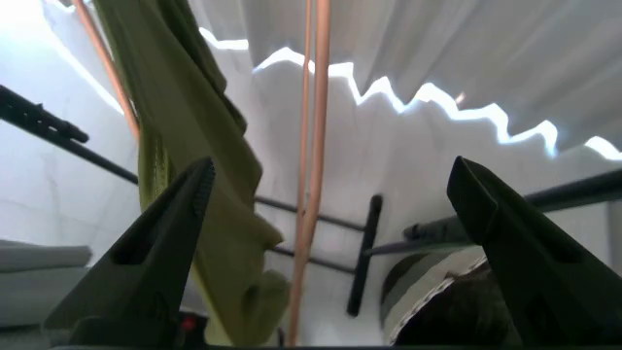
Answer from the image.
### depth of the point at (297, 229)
108.5 cm

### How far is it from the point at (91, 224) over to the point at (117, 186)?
15.1 cm

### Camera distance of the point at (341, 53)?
114.8 cm

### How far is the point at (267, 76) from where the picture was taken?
123.8 cm

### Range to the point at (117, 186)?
110.7 cm

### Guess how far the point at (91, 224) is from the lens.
107.0 cm

